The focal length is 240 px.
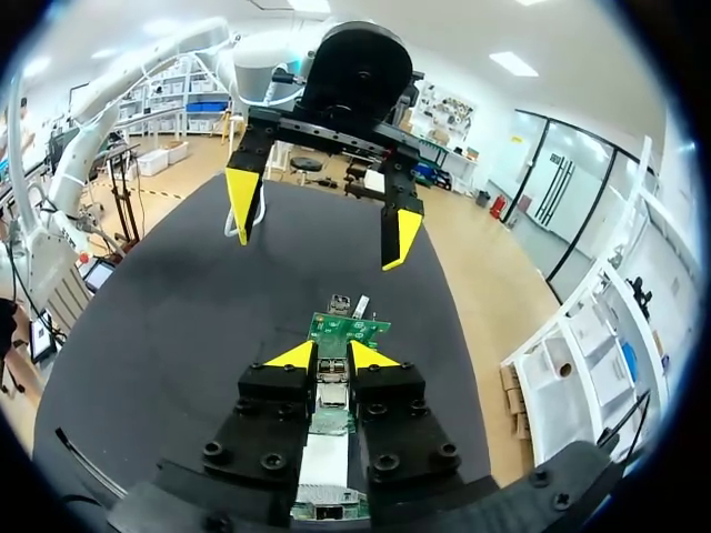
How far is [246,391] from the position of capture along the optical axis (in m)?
0.07

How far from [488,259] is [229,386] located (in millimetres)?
2718

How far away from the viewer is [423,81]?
2.91m

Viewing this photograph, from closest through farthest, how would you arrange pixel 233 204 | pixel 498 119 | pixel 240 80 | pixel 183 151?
pixel 233 204, pixel 240 80, pixel 183 151, pixel 498 119

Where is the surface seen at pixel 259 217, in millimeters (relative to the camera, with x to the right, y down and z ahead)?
(-187, -97, 511)

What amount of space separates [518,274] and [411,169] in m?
2.91

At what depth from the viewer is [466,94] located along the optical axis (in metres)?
2.94

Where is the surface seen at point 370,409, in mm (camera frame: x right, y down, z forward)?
(10, 49, 65)

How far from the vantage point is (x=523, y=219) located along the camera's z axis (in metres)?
3.24

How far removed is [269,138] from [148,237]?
0.44 m

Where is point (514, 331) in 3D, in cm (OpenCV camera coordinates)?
(143.8, 59.8, 148.6)

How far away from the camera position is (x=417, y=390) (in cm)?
7.2

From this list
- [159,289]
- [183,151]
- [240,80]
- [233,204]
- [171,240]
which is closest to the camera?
[233,204]

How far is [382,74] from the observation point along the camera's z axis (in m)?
0.12

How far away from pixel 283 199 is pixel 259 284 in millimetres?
309

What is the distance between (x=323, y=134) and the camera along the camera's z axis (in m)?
0.16

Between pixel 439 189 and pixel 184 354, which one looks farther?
pixel 439 189

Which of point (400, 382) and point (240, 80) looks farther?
point (240, 80)

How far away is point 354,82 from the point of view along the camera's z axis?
0.12 metres

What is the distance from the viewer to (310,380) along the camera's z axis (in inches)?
3.38

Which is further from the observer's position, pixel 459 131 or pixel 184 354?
pixel 459 131

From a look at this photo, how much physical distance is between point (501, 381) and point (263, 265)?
158.1 centimetres

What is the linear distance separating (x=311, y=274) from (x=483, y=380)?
4.460ft
